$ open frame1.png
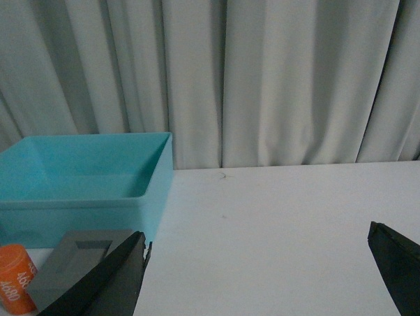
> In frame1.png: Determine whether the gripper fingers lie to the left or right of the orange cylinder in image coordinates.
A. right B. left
A
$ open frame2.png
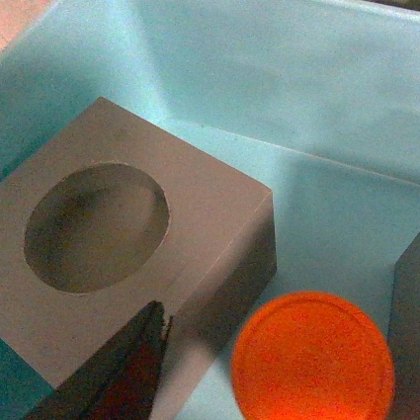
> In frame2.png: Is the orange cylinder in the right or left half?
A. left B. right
B
